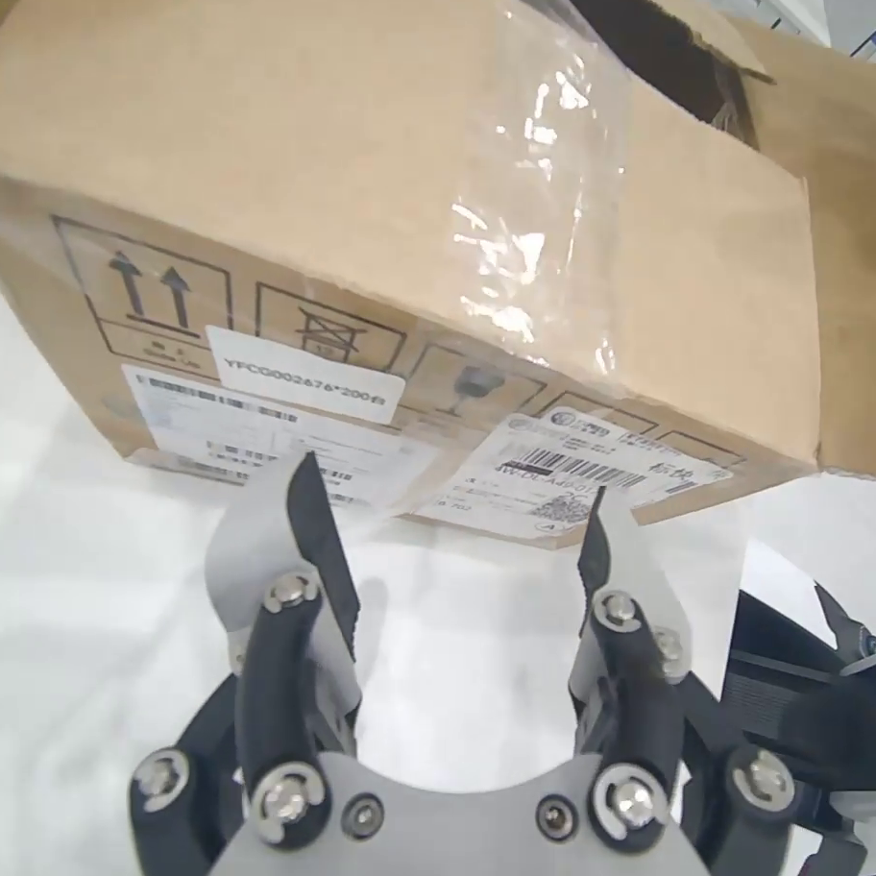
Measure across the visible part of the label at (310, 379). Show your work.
True size ≈ 5.1 cm
Endpoints: (213, 354), (397, 401)
Size in pixels = √((397 − 213)² + (401 − 354)²) = 190 px
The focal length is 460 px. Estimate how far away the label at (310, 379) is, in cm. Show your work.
Depth = focal length × true size ÷ size in pixels = 460 × 5.1 ÷ 190 = 12.3 cm
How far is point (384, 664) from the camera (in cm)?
23.1
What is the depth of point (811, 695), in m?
0.715
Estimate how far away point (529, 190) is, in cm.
11.9
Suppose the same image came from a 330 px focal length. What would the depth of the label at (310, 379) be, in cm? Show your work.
Depth = focal length × true size ÷ size in pixels = 330 × 5.1 ÷ 190 = 8.9 cm
